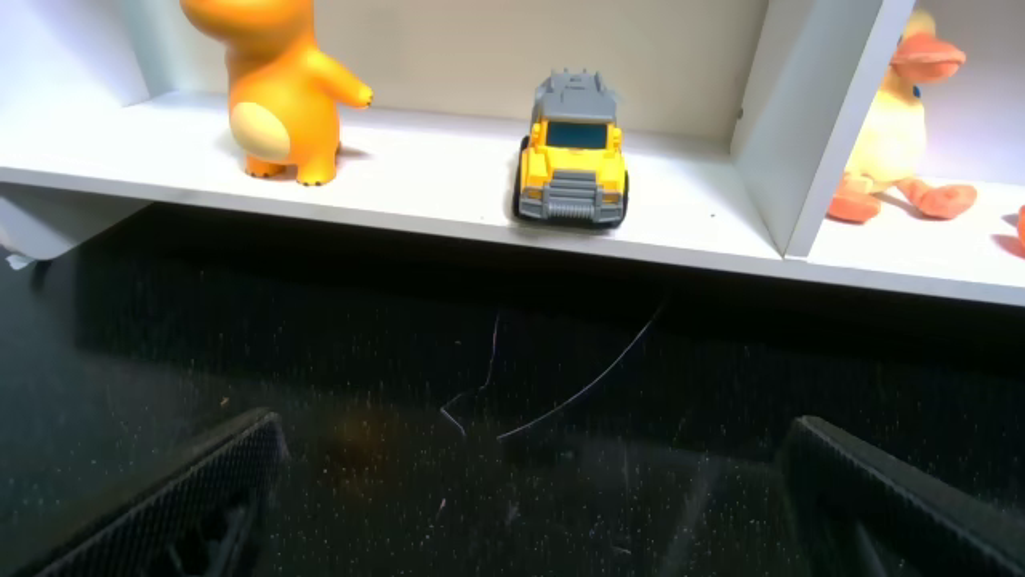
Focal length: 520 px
The width of the yellow truck is five centimetres.
The yellow plush duck is at a depth of twenty-nine centimetres.
